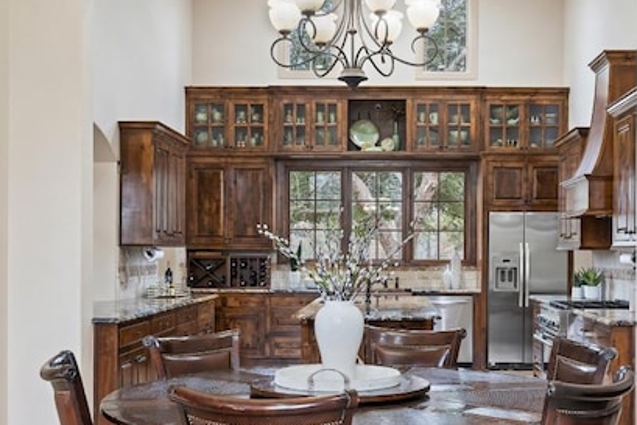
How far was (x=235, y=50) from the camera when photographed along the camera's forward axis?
10033mm

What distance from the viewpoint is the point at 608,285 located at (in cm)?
757

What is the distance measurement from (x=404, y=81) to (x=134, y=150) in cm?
360

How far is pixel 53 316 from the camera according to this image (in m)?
5.41

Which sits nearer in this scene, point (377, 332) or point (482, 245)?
point (377, 332)

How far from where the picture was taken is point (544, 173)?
9.35 meters

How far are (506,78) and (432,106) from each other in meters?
0.91

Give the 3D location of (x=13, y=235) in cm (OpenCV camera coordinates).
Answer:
(-183, 14, 545)

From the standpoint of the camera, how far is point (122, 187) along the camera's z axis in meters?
7.36

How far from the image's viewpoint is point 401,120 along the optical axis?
390 inches

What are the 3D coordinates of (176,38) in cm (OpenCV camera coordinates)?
(-145, -179, 928)

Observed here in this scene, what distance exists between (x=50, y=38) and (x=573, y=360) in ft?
12.0

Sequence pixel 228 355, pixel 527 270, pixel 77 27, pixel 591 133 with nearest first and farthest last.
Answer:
pixel 228 355
pixel 77 27
pixel 591 133
pixel 527 270

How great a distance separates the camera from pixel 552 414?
8.64ft

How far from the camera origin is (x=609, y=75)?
6.30m

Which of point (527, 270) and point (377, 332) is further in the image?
point (527, 270)

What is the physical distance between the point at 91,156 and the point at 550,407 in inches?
151

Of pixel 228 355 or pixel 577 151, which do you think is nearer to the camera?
pixel 228 355

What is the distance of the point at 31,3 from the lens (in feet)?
18.1

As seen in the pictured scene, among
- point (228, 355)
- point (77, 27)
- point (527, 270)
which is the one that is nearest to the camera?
point (228, 355)

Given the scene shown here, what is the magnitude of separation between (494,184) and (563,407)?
22.8ft

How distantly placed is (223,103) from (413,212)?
95.0 inches

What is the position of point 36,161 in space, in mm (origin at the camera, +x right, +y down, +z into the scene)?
(-1692, -306, 5457)
